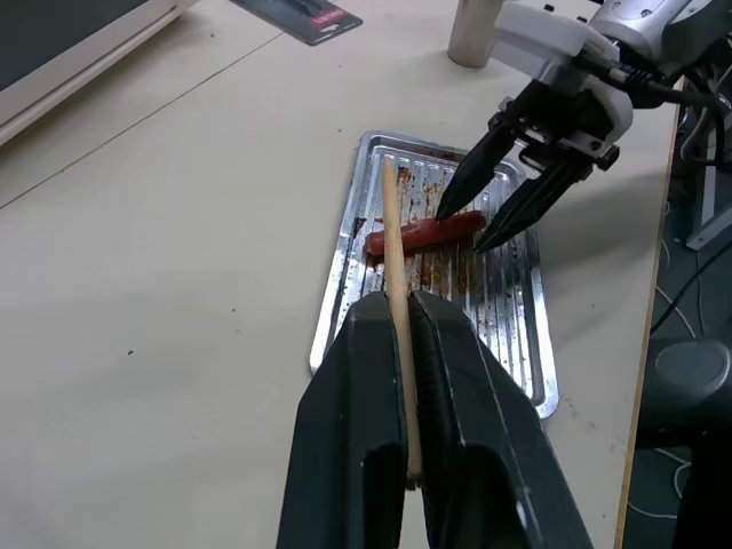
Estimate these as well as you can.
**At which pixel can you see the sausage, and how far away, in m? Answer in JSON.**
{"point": [427, 235], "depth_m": 0.31}

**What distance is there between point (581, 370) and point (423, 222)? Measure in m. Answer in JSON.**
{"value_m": 0.14}

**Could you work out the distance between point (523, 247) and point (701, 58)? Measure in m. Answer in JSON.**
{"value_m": 0.16}

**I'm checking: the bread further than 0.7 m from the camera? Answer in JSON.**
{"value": null}

